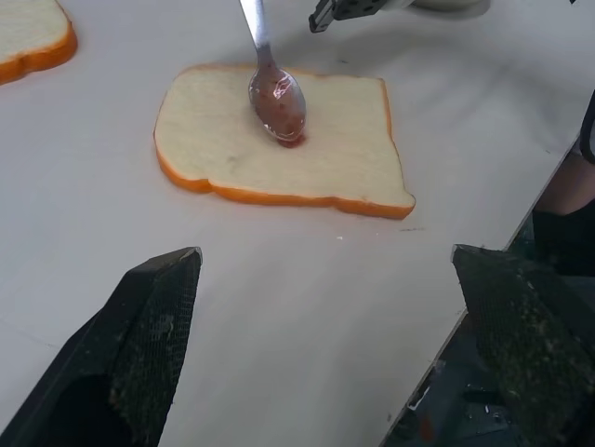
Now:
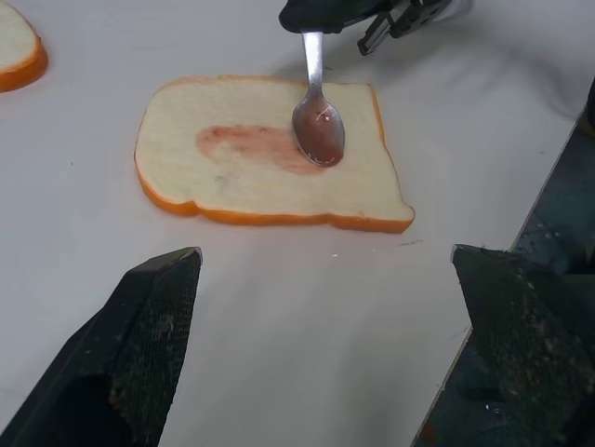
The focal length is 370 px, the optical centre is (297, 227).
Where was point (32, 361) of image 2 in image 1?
[54, 313]
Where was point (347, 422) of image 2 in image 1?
[338, 386]
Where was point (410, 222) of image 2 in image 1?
[411, 208]
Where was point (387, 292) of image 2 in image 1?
[384, 273]
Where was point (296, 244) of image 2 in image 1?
[301, 224]
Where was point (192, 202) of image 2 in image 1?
[206, 180]
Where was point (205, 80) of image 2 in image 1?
[224, 67]
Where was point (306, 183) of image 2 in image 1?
[314, 168]
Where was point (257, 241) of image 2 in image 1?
[264, 219]
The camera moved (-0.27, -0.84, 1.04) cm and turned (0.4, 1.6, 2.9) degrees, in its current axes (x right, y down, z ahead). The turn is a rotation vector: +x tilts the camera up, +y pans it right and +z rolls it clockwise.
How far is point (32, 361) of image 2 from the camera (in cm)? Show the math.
In image 1: (54, 313)
Lens distortion: small
Corrected for the turn = (54, 313) rotated by (-0.4, -1.6, -2.9) degrees = (43, 330)
Parallax in y = 330 − 361 = -31 px
Pixels from centre = 330 − 227 = 103 px
Depth = (focal length × move down − pixels from centre × move ahead) / parallax = (370 × (-0.84) − 103 × 1.04) / (-31) = (-310.8 − 107.12) / (-31) = -417.92 / (-31) = 13.5 cm
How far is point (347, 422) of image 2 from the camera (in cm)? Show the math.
In image 1: (338, 386)
Lens distortion: small
Corrected for the turn = (338, 386) rotated by (-0.4, -1.6, -2.9) degrees = (336, 387)
Parallax in y = 387 − 422 = -35 px
Pixels from centre = 387 − 227 = 160 px
Depth = (focal length × move down − pixels from centre × move ahead) / parallax = (370 × (-0.84) − 160 × 1.04) / (-35) = (-310.8 − 166.4) / (-35) = -477.2 / (-35) = 13.6 cm
